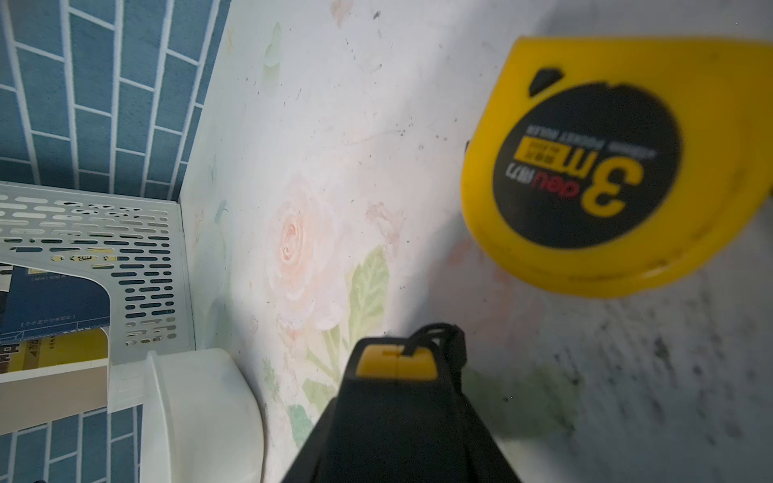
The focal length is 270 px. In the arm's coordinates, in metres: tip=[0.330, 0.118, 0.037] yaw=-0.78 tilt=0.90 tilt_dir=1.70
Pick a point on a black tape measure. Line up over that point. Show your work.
Black tape measure: at (395, 363)
Going straight down, the gripper lands at: (438, 381)
Error right in the picture ≈ 0.013 m, after correcting for the viewing angle (in raw pixels, the point is left of the landing spot)
Error up in the picture ≈ 0.020 m
Picture right, in the arm's axes = (cos(yaw), sin(yaw)) = (cos(-0.78), sin(-0.78)) = (0.711, -0.703)
Picture up, in the arm's axes = (-sin(yaw), cos(yaw)) = (0.703, 0.711)
Move = error right · picture right + error up · picture up = 0.013 · (0.711, -0.703) + 0.020 · (0.703, 0.711) = (0.023, 0.005) m
New position = tip + move = (0.330, 0.118) + (0.023, 0.005) = (0.353, 0.123) m
Length of the move = √(0.023² + 0.005²) = 0.024 m
Lined up already (within 0.02 m)? 0.024 ≥ 0.02, so no
